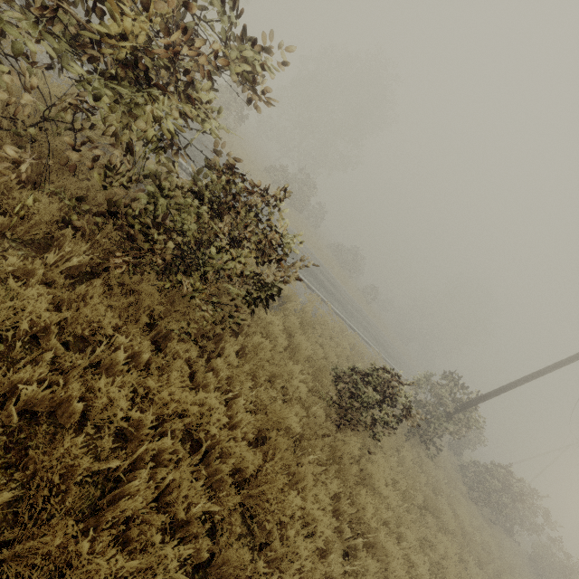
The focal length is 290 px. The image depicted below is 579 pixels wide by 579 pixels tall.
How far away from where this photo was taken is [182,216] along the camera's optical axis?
11.7ft

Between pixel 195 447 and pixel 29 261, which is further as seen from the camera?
pixel 195 447

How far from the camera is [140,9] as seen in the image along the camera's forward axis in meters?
2.79

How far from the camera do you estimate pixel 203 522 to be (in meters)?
3.15

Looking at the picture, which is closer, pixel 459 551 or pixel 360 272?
pixel 459 551

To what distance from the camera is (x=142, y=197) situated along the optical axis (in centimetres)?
327

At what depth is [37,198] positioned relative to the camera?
327 cm

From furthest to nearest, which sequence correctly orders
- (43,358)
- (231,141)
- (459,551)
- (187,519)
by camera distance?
(231,141) → (459,551) → (187,519) → (43,358)

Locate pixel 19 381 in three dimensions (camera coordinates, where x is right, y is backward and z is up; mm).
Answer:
(-2172, -2328, -738)

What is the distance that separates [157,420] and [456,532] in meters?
10.9

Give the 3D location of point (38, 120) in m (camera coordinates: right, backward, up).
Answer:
(-3.22, -3.72, 2.17)

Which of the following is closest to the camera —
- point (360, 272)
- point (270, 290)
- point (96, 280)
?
point (96, 280)

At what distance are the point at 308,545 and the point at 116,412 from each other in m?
2.67

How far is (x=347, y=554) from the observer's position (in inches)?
193

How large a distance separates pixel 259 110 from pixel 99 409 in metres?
4.12

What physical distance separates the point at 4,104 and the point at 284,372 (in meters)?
5.99

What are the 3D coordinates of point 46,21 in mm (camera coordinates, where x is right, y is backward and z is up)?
(-2301, -2742, 2541)

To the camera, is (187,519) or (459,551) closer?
(187,519)

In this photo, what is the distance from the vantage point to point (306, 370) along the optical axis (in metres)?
7.12

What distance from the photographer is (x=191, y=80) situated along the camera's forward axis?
10.5ft
